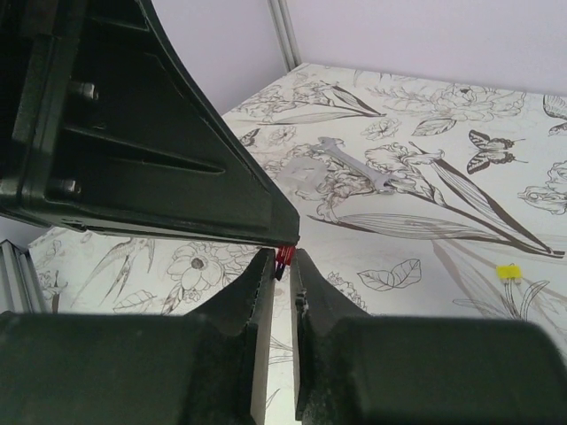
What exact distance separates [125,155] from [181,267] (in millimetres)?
375

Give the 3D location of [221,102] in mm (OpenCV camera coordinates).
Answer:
(-151, -259, 800)

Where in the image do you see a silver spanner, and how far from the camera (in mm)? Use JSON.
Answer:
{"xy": [350, 164], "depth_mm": 517}

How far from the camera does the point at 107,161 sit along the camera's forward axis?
0.361ft

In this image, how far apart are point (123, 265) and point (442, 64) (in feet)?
2.016

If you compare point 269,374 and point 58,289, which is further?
point 58,289

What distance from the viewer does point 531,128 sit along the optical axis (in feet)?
1.506

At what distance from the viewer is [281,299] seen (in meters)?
0.383

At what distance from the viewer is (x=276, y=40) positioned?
826 mm

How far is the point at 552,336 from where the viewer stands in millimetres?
282

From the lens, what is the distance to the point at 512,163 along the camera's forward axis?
1.398 ft

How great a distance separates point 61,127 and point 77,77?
0.016 m

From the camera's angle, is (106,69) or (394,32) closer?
(106,69)

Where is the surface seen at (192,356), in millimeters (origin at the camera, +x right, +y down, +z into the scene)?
(-10, 15, 36)

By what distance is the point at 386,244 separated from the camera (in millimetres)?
395

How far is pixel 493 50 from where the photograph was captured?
0.525 m

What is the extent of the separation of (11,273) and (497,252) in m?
0.696

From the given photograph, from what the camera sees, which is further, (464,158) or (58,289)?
(58,289)
